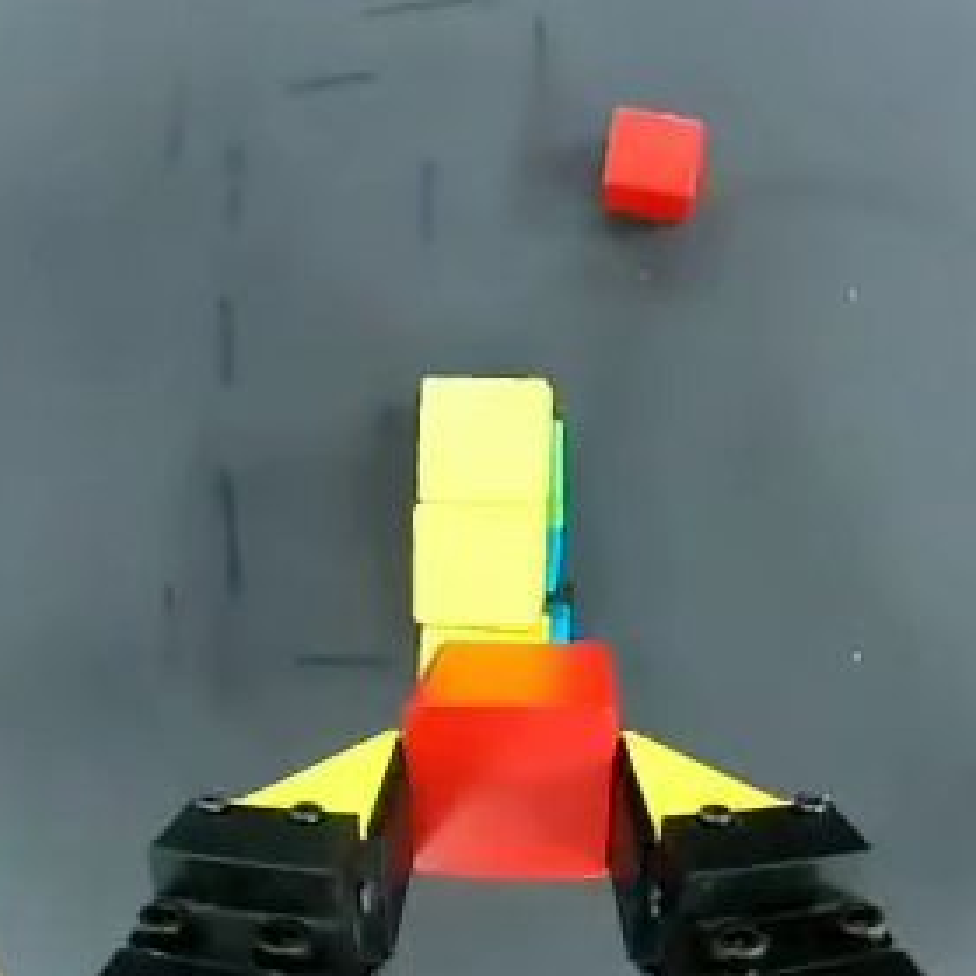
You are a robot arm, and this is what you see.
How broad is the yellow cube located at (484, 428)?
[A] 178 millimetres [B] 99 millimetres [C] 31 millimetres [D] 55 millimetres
[C] 31 millimetres
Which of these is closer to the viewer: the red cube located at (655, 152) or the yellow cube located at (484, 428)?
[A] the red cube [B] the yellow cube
[B] the yellow cube
